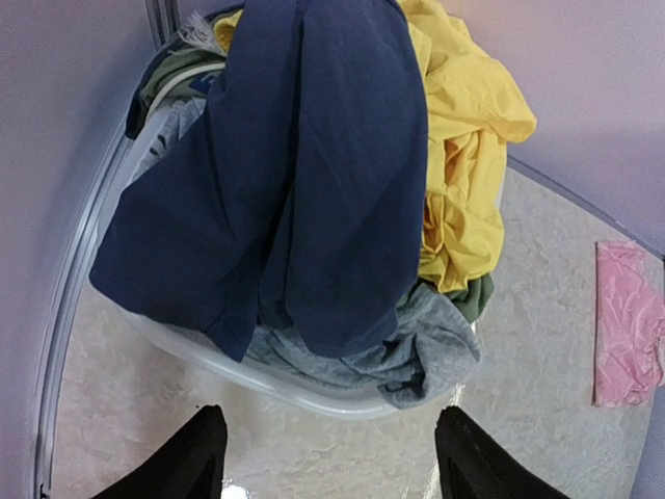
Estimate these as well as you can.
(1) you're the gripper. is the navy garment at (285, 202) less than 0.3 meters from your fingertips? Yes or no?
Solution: Yes.
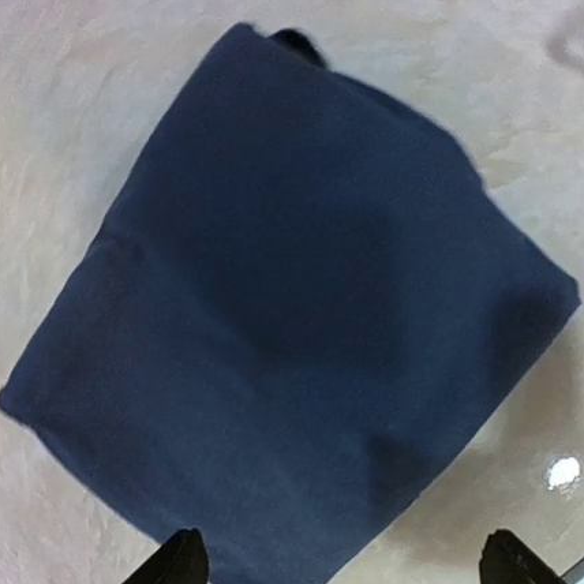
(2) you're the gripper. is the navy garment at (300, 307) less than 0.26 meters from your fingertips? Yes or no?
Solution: Yes.
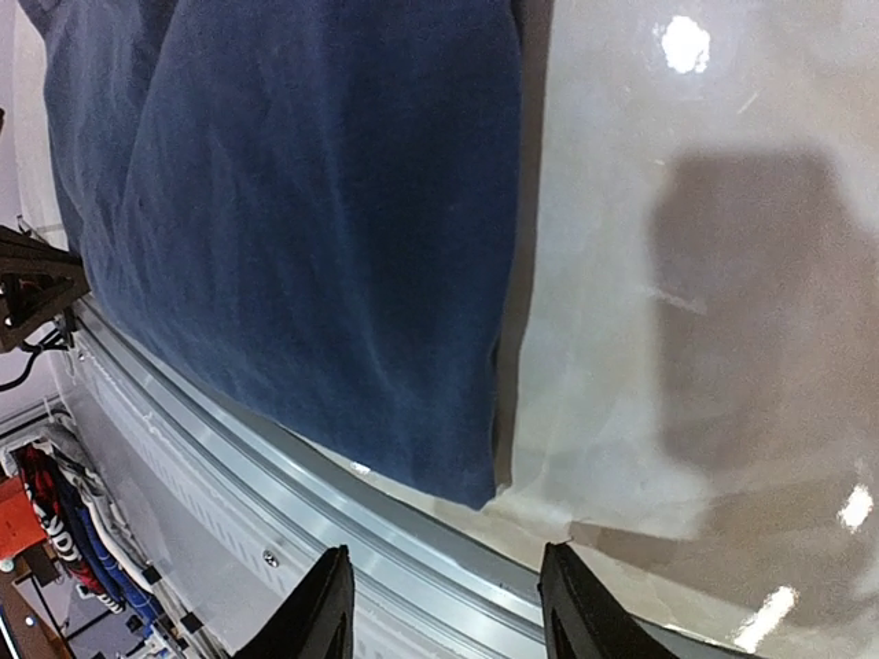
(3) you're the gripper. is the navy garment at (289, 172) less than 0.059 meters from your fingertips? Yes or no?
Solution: No.
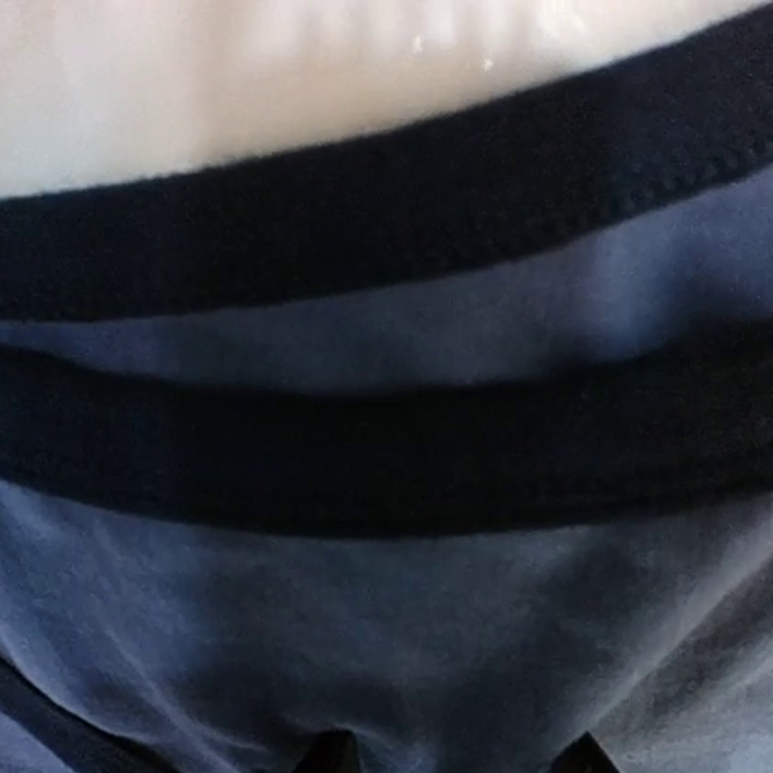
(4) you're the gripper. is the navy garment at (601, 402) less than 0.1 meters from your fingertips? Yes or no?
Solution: Yes.
